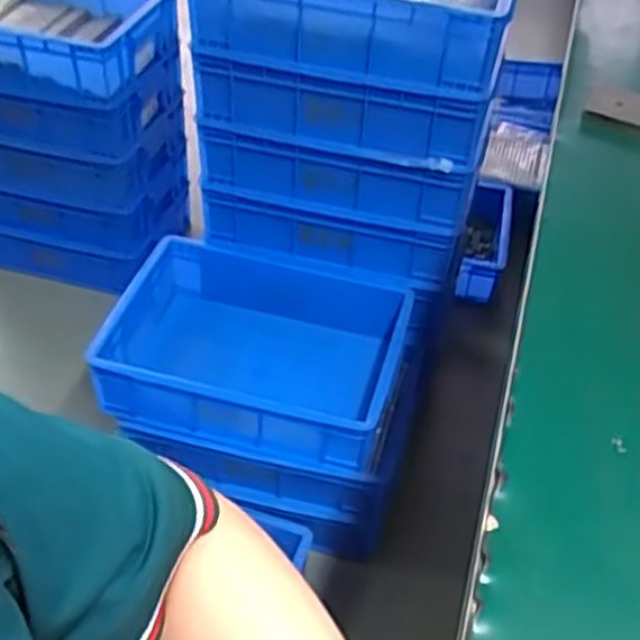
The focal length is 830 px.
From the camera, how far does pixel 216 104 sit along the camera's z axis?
3.919 ft

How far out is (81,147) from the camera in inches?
58.46

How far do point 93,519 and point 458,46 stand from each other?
87.5 cm

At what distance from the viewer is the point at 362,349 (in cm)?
133.0

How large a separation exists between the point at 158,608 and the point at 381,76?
2.915 ft

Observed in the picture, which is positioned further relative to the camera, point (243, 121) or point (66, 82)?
point (66, 82)

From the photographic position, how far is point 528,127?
6.507 ft

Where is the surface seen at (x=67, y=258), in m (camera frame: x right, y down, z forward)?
(-0.492, -0.113, 1.662)

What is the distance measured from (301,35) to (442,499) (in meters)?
0.675

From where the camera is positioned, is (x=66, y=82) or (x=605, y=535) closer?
(x=605, y=535)

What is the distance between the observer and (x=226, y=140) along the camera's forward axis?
122.1 centimetres

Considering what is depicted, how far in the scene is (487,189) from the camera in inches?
73.27

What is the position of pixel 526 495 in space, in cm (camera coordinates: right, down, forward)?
(11.7, 10.0, 46.1)

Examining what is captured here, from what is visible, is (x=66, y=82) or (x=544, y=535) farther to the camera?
(x=66, y=82)

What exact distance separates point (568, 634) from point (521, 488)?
9.1 centimetres

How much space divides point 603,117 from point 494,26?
282 millimetres

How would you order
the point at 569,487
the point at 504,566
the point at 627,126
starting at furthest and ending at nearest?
the point at 627,126
the point at 569,487
the point at 504,566

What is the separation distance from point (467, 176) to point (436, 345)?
1.627 ft

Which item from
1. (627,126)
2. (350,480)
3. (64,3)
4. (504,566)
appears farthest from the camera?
(64,3)

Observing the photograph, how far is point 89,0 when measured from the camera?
5.279ft

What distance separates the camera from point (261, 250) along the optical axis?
1.315 meters

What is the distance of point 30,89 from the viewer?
142.9 cm

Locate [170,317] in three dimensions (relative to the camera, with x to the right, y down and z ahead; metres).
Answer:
(-0.239, 0.000, 1.348)
